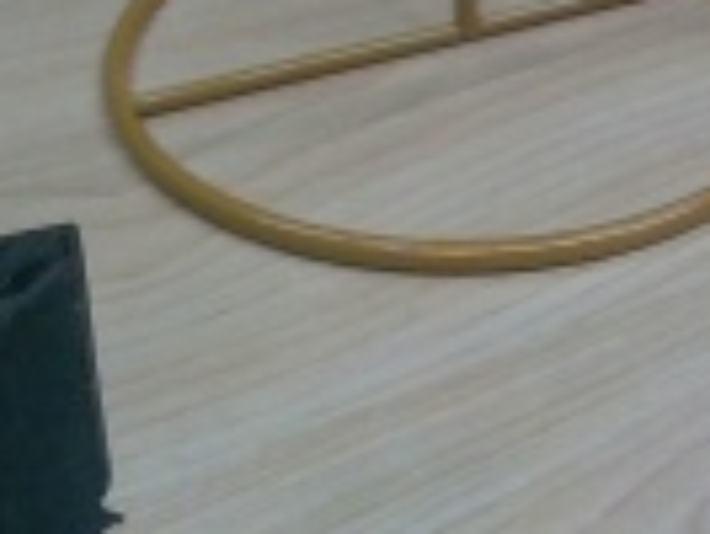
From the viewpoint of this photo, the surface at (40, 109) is 26 cm away.
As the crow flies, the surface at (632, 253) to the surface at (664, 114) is 5 cm.
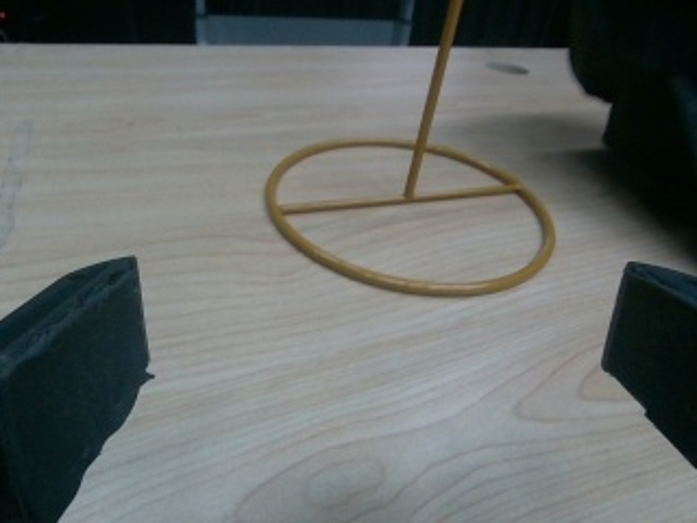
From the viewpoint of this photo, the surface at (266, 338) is 18 cm away.
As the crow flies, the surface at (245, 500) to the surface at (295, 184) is 18 cm.
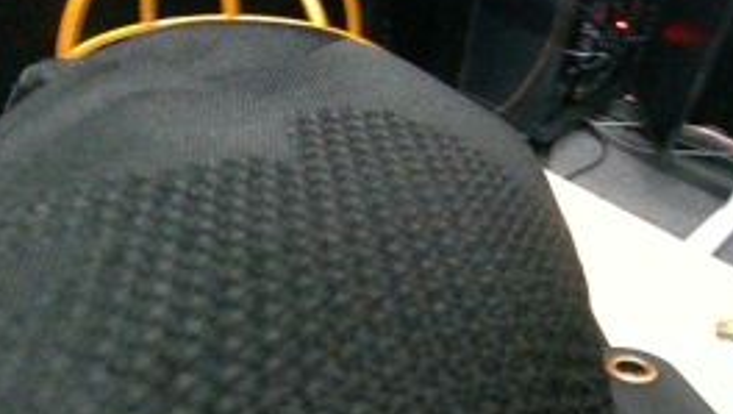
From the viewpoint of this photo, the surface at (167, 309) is 5 cm away.
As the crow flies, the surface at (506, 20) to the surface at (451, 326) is 165 cm.
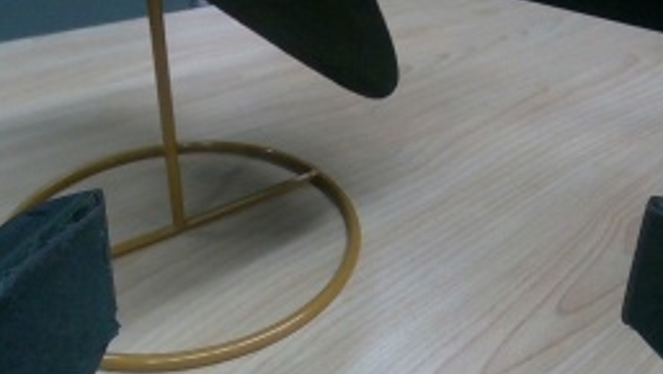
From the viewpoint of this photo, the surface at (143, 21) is 53 cm away.
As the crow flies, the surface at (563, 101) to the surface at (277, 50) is 23 cm.
